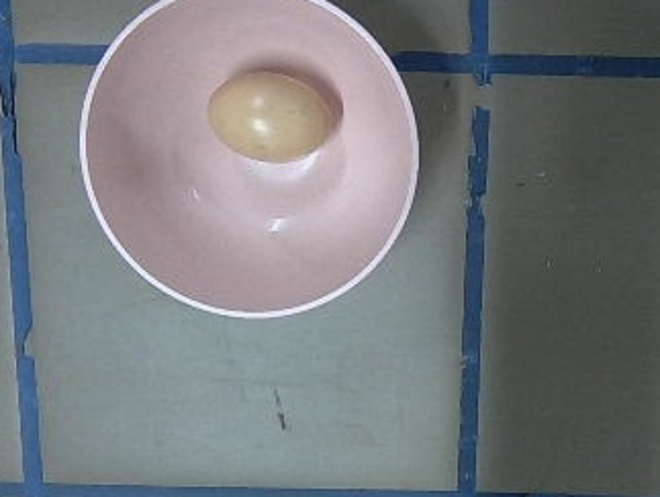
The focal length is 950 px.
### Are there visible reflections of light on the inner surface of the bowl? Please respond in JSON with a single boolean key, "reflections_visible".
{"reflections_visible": true}

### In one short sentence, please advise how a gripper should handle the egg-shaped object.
It should be grasped gently with light, even pressure, as it may be fragile.

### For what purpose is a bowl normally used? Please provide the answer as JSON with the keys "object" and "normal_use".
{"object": "bowl", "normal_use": "holding or serving food"}

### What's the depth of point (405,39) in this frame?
The distance from the camera to point (405,39) comes out to 476 mm.

